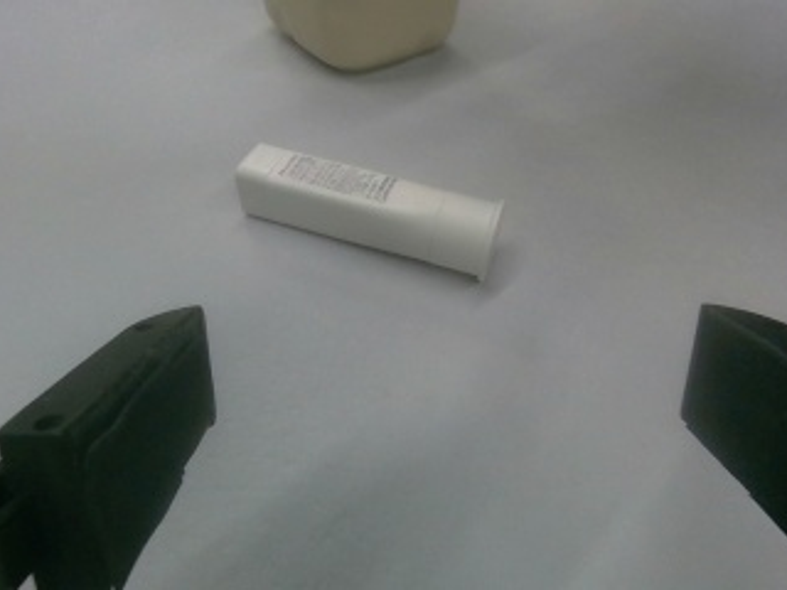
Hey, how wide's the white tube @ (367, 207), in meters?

About 0.024 m.

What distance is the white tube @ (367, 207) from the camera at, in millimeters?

About 170 mm from the camera.

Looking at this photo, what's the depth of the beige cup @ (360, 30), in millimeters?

238 mm or so.

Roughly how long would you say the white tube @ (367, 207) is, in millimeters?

Looks like 88 mm.

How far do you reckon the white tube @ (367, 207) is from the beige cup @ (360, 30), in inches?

About 4.5 in apart.

